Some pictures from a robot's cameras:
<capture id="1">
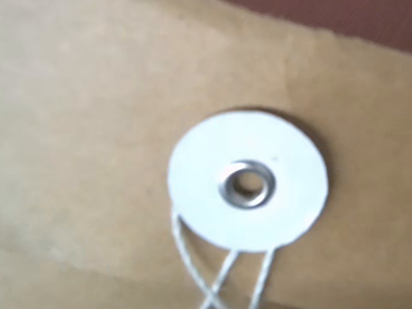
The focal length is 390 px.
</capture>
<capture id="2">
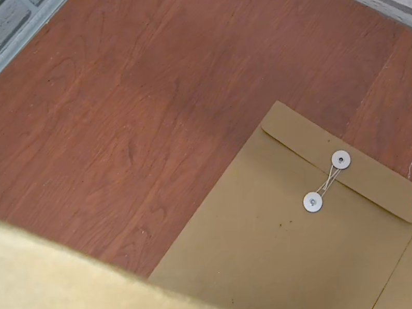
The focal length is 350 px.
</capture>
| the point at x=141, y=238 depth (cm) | 47.6 |
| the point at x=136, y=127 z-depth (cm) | 53.0 |
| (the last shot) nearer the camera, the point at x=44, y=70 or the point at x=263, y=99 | point at x=263, y=99 |
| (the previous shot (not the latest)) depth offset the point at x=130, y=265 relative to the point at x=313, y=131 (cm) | 2.0 |
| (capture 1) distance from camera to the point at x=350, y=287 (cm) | 7.2 |
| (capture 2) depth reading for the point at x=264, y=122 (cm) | 47.0 |
